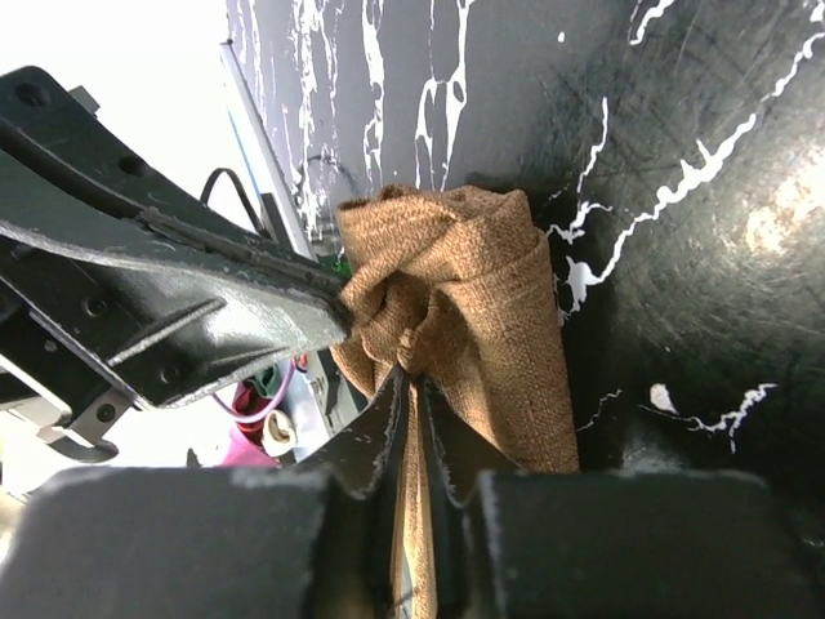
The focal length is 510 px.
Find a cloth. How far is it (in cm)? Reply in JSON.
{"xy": [447, 295], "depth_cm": 12.5}
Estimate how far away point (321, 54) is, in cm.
24.2
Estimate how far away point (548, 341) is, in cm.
11.7
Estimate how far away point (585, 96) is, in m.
0.10
